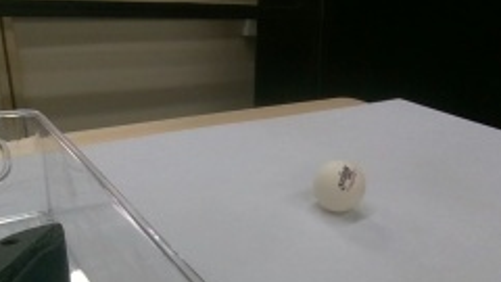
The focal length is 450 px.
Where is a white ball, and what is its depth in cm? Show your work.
Location: (339, 182)
Edges: (339, 161), (339, 212)
Apparent size = 212 - 161 = 51 px
Physical size ≈ 3.7 cm
Depth = focal length * physical size / apparent size = 450 * 3.7 / 51 = 32.6 cm
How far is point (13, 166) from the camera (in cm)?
29.6
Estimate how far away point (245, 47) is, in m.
1.825
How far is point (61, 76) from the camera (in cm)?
148.5
